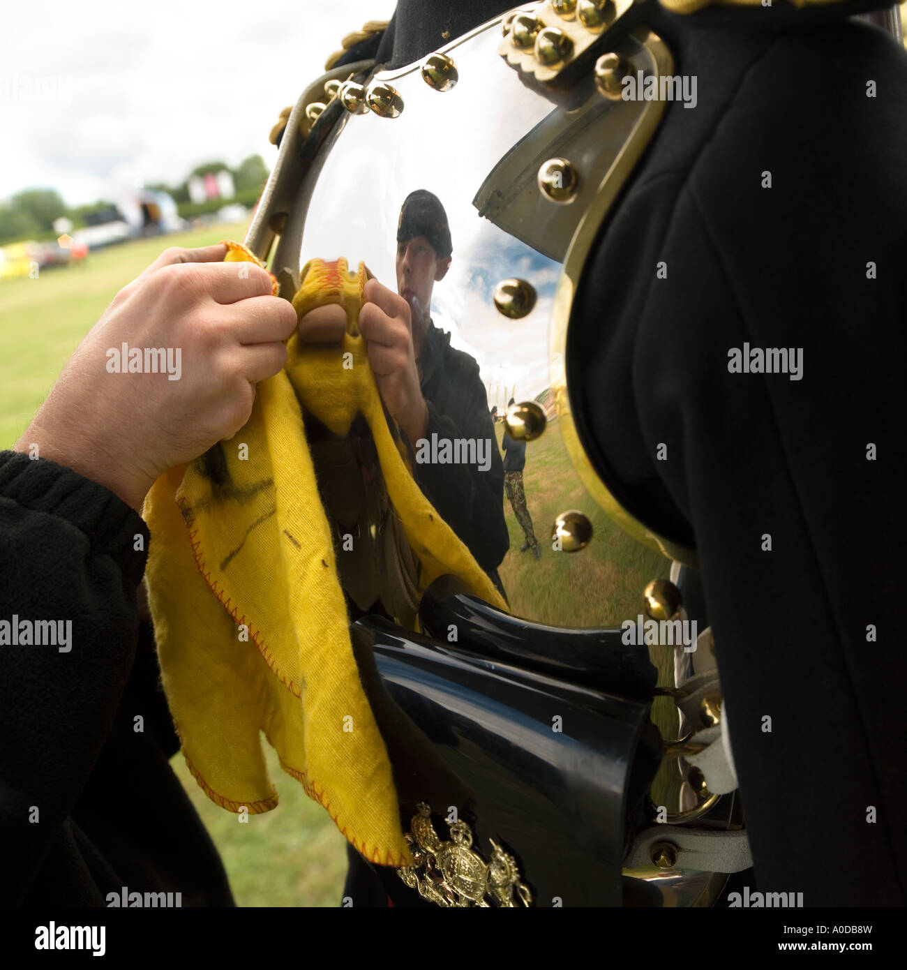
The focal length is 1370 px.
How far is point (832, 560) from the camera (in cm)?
58.4
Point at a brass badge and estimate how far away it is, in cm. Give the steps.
Location: (460, 868)
Edges: (407, 841), (531, 902)
Size in pixels = √((531 − 407)² + (902 − 841)²) = 138 px
True size ≈ 7.5 cm
Distance from the camera = focal length × true size / size in pixels = 1370 × 7.5 / 138 = 74.5 cm
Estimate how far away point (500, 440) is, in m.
0.701
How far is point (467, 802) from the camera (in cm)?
72.8
